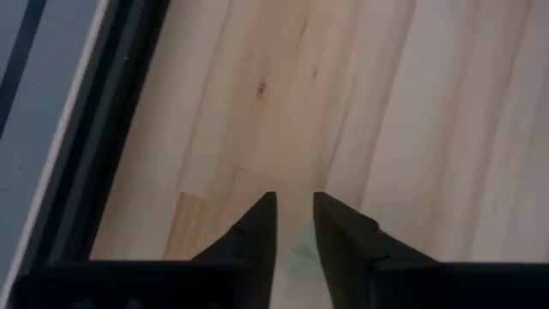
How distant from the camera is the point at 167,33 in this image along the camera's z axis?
0.148 metres

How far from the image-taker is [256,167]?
141mm

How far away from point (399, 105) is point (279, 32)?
72 mm

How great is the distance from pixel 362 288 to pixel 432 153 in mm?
97

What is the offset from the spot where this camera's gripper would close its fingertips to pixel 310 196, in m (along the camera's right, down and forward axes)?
(0.007, 0.000, 0.028)

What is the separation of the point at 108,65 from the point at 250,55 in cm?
6.8

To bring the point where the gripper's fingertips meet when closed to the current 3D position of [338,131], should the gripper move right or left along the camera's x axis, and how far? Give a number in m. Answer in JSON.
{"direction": "right", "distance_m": 0.021}

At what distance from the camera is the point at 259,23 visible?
14.5 centimetres

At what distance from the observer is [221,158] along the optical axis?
142mm

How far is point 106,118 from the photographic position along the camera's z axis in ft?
0.431

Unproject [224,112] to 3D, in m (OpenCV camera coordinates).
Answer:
(-0.027, -0.023, 0.144)

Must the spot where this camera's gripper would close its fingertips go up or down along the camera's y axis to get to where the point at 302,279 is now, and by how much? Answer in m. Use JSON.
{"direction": "down", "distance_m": 0.041}

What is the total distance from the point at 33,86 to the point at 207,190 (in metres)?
0.104

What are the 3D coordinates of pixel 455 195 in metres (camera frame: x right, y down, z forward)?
(0.087, 0.018, 0.133)

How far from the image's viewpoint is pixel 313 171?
13.9cm

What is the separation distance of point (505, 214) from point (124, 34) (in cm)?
20.2

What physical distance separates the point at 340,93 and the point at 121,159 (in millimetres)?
119

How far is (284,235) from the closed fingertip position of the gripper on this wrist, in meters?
0.035

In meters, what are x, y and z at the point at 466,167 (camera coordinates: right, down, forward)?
(0.092, 0.005, 0.134)

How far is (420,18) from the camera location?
140 mm

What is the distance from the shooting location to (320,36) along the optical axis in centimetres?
14.3

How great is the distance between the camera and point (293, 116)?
0.141 meters
